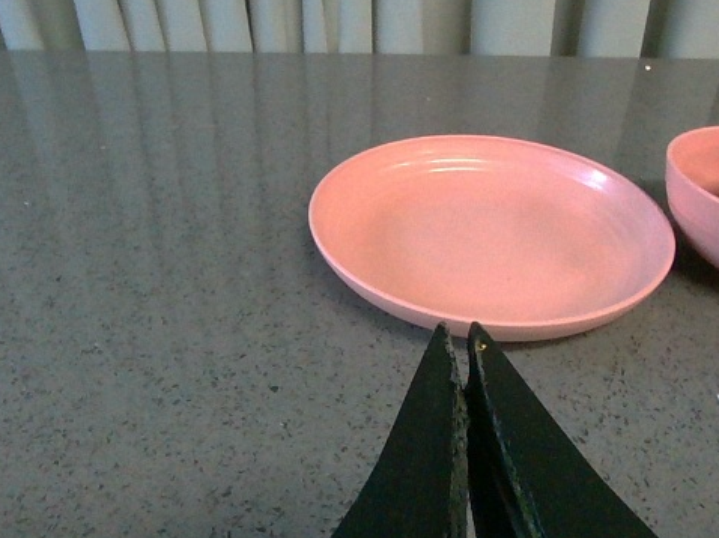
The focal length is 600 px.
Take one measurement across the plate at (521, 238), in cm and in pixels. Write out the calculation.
Physical size ≈ 18.6 cm
Opposite edges: (310, 219), (673, 255)
Size in pixels = √((673 − 310)² + (255 − 219)²) = 365 px
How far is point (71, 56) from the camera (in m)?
0.695
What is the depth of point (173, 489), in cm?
21.1
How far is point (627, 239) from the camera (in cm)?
33.6
